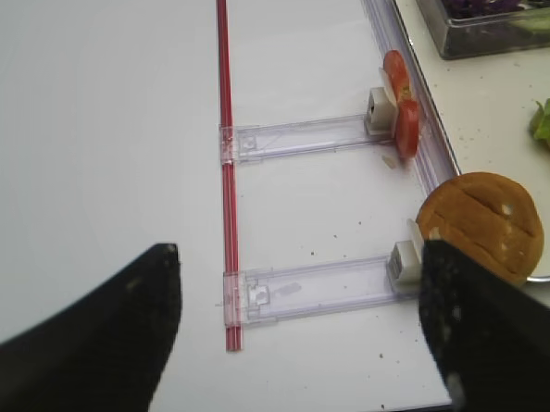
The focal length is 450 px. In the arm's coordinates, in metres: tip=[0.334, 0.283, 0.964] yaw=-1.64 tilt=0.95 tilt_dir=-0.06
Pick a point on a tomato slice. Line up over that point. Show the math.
Tomato slice: pixel (408, 119)
Spot straight below the gripper: (303, 387)
Error right in the picture ≈ 0.084 m
Error up in the picture ≈ 0.176 m
Picture right, in the arm's axes = (cos(yaw), sin(yaw)) = (cos(-1.64), sin(-1.64)) = (-0.069, -0.998)
Picture up, in the arm's axes = (-sin(yaw), cos(yaw)) = (0.998, -0.069)
Move = error right × picture right + error up × picture up = 0.084 × (-0.069, -0.998) + 0.176 × (0.998, -0.069) = (0.170, -0.096) m
Goal = tip + move = (0.334, 0.283) + (0.170, -0.096) = (0.504, 0.187) m
Length of the move = √(0.170² + (-0.096)²) = 0.195 m
Lined up before moving (within 0.02 m)? 0.195 ≥ 0.02, so no
